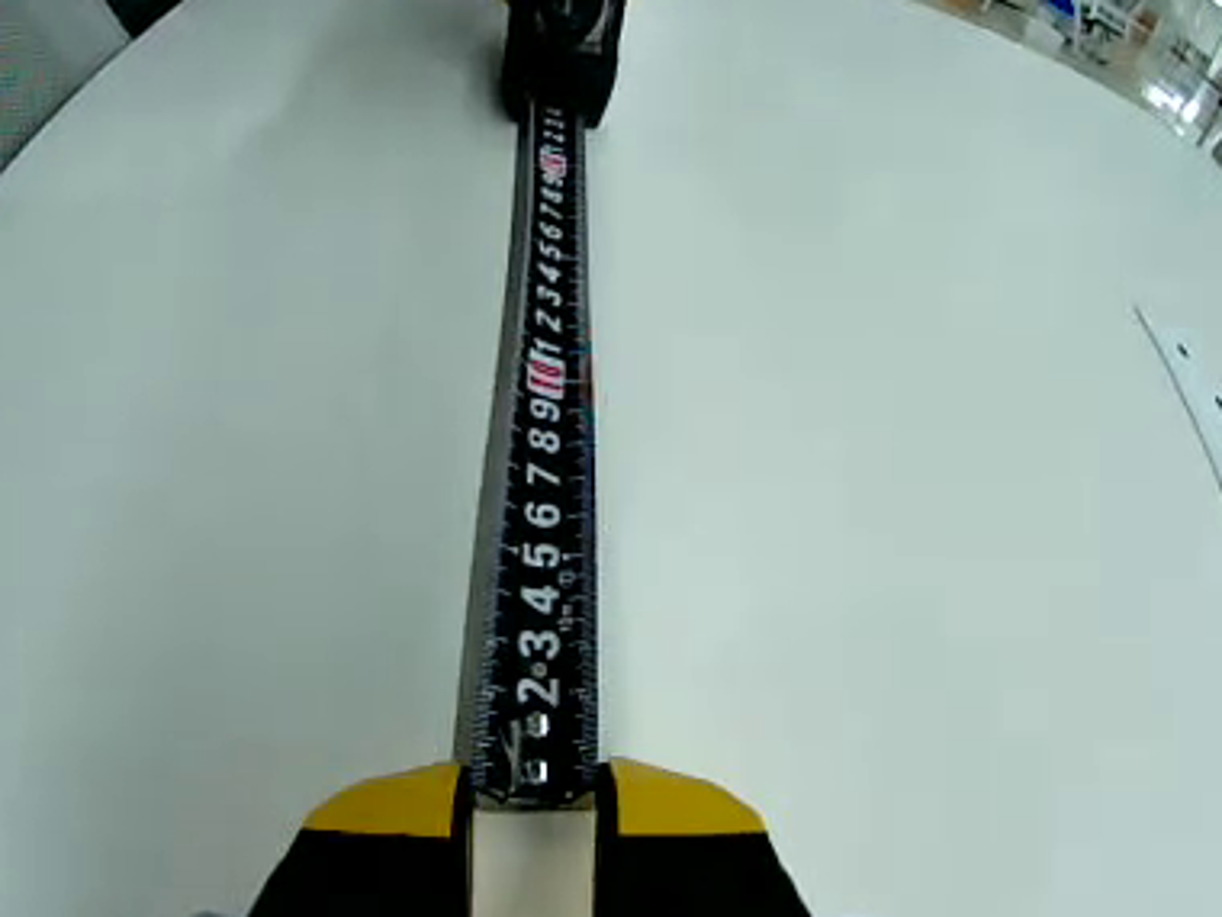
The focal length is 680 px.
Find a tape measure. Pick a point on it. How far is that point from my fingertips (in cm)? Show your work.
Where the fingertips would meet: pixel (562, 738), depth: about 12.5 cm
Tape measure: pixel (528, 715), depth: about 11.9 cm
Ahead = object depth - fingertip depth = 11.9 - 12.5 = -0.6 cm
Right of the fingertips: about -0.6 cm
Down from the fingertips: about -0.8 cm
Distance = sqrt(ahead^2 + right^2 + down^2) = sqrt((-0.6)^2 + (-0.6)^2 + (-0.8)^2) = 1.2 cm
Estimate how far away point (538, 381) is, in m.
0.172
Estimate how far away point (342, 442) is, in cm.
16.6
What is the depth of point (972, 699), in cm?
13.8
